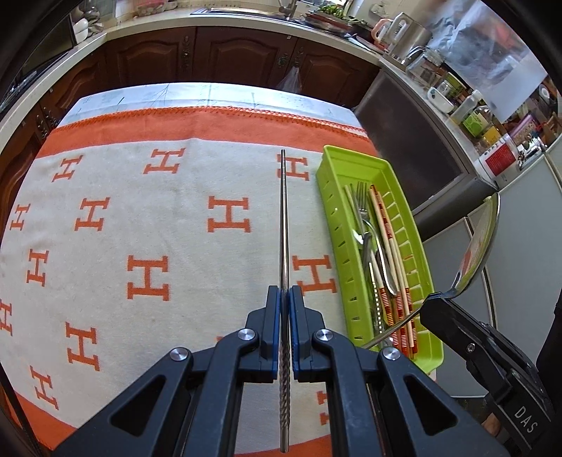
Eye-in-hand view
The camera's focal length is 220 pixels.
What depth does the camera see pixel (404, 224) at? around 26.2 cm
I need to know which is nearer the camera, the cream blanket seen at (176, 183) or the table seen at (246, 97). the cream blanket
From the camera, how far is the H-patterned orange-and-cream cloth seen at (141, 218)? around 20.0 cm
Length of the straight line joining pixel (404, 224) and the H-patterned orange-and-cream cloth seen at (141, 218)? around 32.9 cm
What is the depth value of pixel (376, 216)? around 29.0 cm
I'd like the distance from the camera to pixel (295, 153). around 30.2 cm
